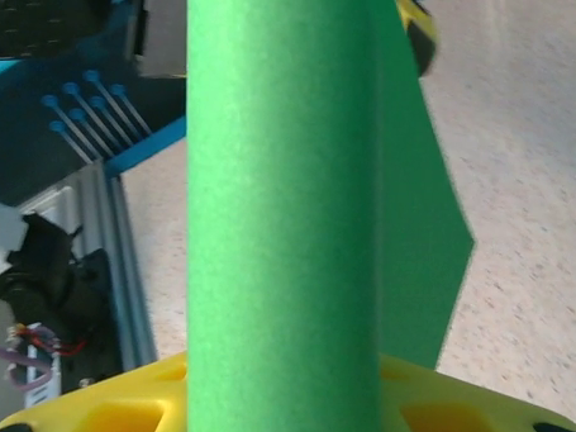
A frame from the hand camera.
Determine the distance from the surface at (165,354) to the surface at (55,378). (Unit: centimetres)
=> 13.4 cm or so.
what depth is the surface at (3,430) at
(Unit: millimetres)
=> It's roughly 64 mm from the lens.
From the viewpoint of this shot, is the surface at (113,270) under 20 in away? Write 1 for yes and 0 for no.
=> 0
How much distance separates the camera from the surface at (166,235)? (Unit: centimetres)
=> That's 62.9 cm.
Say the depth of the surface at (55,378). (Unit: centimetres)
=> Approximately 54.1 cm.
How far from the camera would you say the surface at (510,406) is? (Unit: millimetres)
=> Roughly 69 mm.
